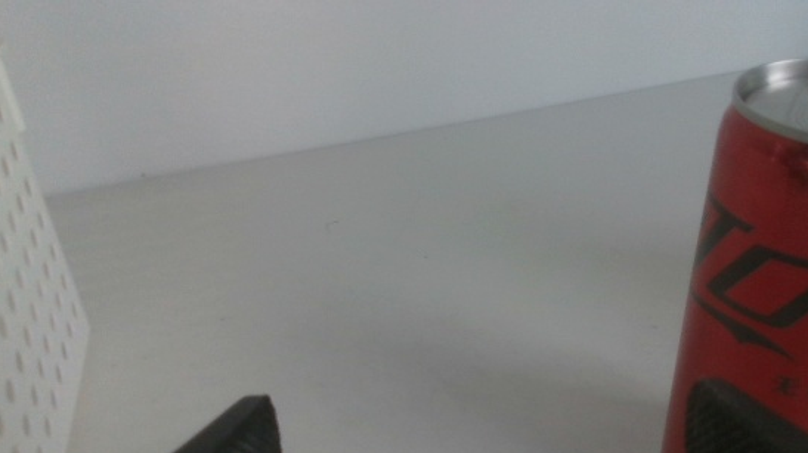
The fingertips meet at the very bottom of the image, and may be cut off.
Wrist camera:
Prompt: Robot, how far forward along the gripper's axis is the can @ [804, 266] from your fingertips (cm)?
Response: 4.9

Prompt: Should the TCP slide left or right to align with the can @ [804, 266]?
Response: right

